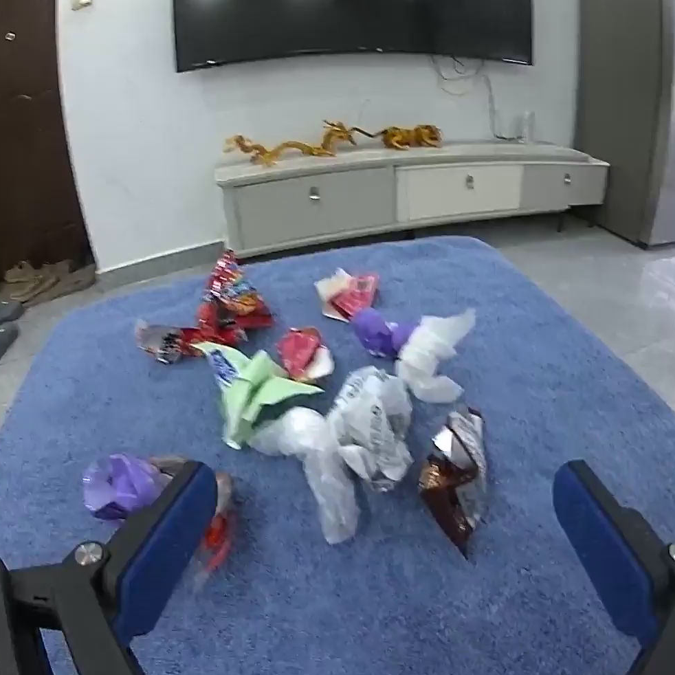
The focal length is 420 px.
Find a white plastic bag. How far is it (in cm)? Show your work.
Pixel: (435, 339)
Edges: (424, 401), (440, 317)
Size in pixels = √((440 - 424)² + (401 - 317)²) = 86 px
Real size ≈ 6.4 cm
Distance = focal length · real size / size in pixels = 420 · 6.4 / 86 = 31.3 cm
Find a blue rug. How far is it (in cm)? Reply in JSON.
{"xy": [382, 649], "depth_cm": 16.5}
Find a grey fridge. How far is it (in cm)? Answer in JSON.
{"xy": [630, 73], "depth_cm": 147.7}
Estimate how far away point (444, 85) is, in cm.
161.8
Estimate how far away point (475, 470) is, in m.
0.22
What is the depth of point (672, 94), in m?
1.33
